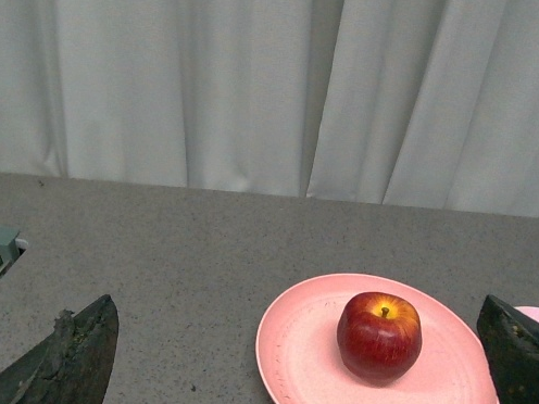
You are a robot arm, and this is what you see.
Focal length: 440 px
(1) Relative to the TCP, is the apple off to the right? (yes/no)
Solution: Yes
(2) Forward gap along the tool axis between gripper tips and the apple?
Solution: About 20.5 cm
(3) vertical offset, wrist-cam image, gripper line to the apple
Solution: Down: 19.7 cm
